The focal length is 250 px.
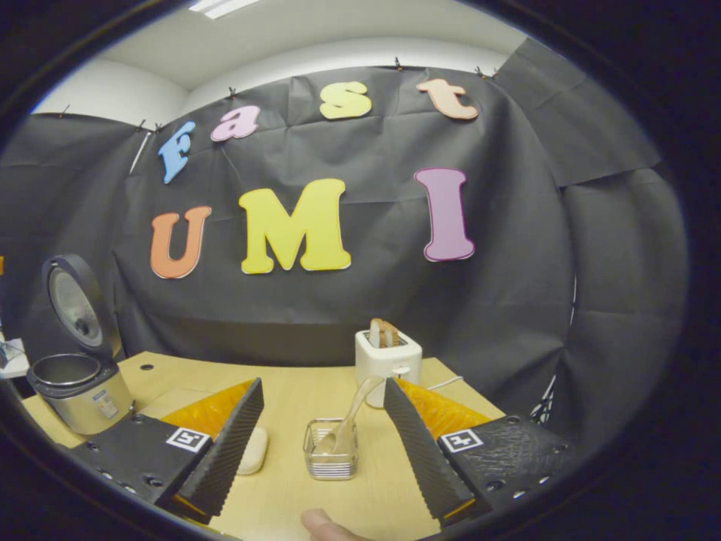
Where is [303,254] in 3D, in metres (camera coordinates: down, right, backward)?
(-0.057, -0.165, -0.719)

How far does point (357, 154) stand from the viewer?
0.72m

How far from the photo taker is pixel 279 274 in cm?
72.4

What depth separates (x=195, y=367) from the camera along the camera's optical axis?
637mm

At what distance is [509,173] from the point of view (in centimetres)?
65.3

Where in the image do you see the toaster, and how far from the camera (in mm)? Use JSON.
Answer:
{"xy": [388, 360], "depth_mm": 469}

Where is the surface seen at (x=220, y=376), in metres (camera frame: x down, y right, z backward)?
(0.365, -0.419, -0.599)

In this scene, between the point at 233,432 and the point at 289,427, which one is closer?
the point at 233,432

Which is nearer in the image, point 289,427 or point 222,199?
point 289,427

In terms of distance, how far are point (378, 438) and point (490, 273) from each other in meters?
0.59

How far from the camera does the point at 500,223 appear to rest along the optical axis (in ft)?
2.19

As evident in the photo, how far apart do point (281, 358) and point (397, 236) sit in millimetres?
558

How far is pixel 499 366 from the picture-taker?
2.143 ft

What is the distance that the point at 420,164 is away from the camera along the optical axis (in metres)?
0.68

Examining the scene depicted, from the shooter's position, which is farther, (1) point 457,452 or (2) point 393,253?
(2) point 393,253

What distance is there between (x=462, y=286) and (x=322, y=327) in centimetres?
44.0

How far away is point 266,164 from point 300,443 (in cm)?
91.9

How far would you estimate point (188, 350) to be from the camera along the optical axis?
2.391 ft

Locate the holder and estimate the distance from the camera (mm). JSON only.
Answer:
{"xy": [331, 450], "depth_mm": 241}
